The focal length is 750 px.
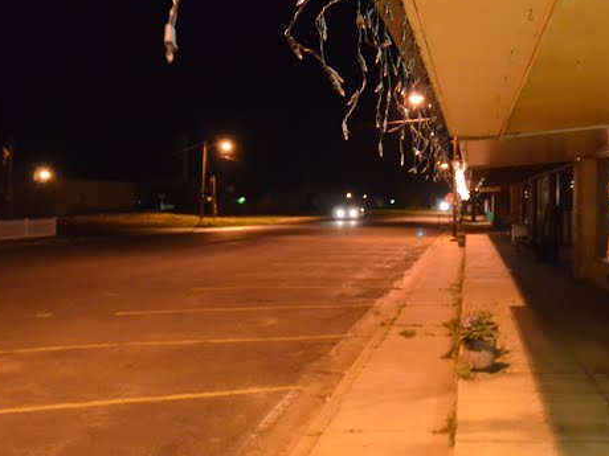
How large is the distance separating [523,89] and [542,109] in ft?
5.08

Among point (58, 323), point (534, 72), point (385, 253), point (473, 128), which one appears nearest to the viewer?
point (534, 72)

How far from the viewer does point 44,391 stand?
8.46 metres

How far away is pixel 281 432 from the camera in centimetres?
680

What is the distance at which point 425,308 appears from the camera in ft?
44.5

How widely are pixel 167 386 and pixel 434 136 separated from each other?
6.09m

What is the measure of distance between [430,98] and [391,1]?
416 centimetres

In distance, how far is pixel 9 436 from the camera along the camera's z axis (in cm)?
695

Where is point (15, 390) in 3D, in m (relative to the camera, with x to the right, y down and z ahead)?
(-2.97, 1.70, 8.56)

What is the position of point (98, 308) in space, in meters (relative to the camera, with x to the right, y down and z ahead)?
(-3.68, 1.47, 14.66)

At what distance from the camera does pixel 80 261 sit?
1023 inches

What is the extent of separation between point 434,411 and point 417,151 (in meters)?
4.47

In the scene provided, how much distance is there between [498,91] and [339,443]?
3.40m

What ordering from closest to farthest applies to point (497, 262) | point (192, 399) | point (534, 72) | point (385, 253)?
point (534, 72) → point (192, 399) → point (497, 262) → point (385, 253)

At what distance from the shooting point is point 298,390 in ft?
27.0

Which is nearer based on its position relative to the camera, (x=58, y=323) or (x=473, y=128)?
(x=473, y=128)

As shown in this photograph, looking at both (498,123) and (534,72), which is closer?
(534,72)

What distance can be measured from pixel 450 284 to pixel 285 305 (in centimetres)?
437

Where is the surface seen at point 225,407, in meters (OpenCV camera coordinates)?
(-0.73, 1.75, 7.63)

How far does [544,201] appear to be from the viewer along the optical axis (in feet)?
78.0

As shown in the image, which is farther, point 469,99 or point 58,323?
point 58,323

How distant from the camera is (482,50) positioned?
509 cm

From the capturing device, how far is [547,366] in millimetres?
7970
